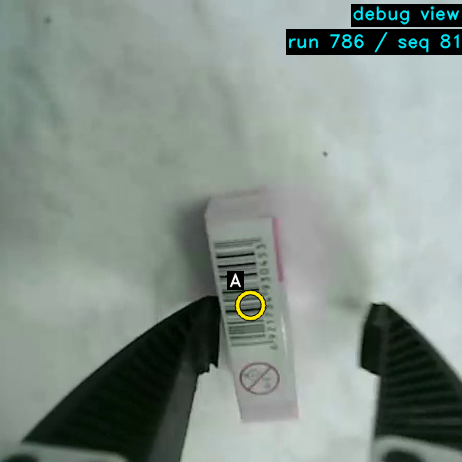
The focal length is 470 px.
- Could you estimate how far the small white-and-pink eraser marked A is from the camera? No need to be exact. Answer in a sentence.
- From where the picture was taken, the small white-and-pink eraser marked A is about 12 cm away.
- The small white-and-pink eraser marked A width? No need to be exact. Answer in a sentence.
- The small white-and-pink eraser marked A measures 2 cm across.
